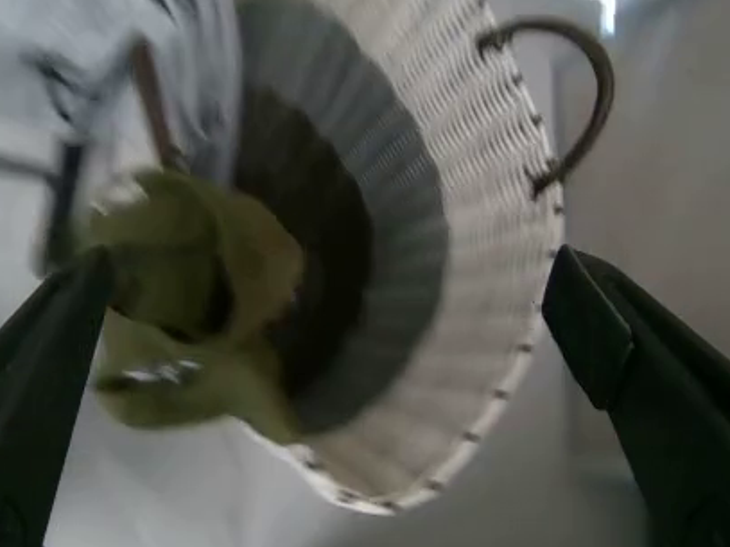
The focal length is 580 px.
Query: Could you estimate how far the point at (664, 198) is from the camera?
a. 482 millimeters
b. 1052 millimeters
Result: b.
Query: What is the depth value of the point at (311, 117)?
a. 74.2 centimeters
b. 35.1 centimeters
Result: a.
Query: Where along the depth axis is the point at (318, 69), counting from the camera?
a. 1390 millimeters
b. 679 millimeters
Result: b.
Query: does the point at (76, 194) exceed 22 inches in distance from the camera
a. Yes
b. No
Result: a.
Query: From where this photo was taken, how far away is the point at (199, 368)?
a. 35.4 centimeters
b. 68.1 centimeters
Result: a.
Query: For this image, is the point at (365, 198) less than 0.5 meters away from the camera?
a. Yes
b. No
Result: b.
